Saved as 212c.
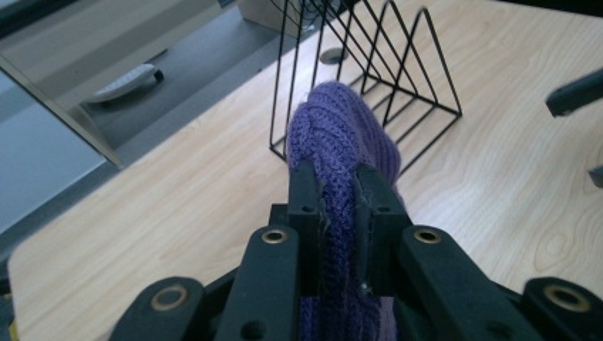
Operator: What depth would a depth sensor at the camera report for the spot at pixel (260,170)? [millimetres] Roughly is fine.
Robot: 403 millimeters
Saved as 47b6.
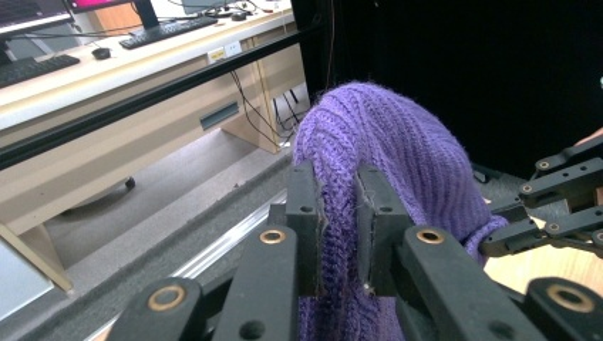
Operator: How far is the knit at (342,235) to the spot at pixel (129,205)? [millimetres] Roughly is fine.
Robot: 1763 millimeters
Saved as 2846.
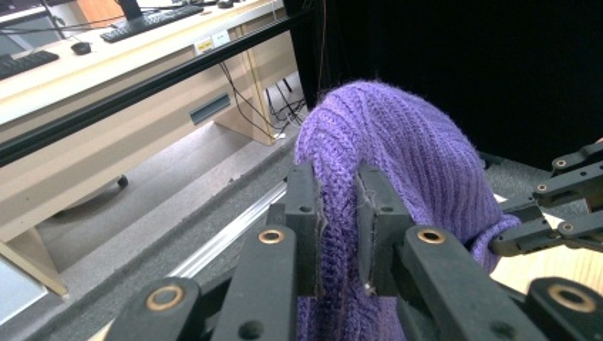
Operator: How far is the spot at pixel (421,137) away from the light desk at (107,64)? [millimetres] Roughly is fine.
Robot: 1192 millimeters
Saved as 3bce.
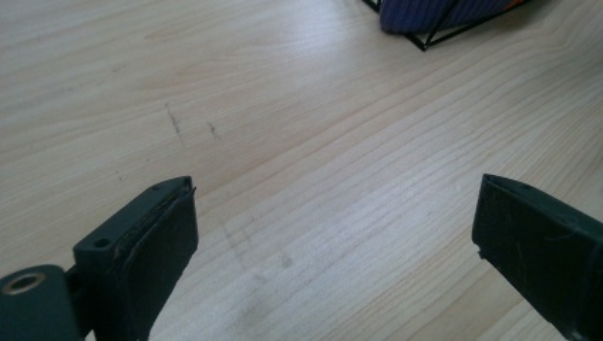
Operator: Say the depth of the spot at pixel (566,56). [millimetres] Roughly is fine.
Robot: 248 millimeters
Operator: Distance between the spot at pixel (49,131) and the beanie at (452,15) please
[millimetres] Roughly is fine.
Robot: 310 millimeters
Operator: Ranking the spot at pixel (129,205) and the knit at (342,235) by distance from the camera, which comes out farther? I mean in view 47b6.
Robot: The spot at pixel (129,205)
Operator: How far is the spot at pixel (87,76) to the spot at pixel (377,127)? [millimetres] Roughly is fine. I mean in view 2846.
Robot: 1178 millimeters
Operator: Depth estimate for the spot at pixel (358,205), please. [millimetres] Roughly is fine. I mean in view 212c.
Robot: 90 millimeters
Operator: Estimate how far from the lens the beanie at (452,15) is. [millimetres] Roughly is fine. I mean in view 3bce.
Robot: 245 millimeters
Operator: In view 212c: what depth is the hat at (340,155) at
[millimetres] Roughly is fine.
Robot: 105 millimeters
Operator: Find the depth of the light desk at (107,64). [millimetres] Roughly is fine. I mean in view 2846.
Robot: 1033 millimeters
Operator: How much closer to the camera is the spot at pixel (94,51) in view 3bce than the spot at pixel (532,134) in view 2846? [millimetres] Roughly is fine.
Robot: 893 millimeters
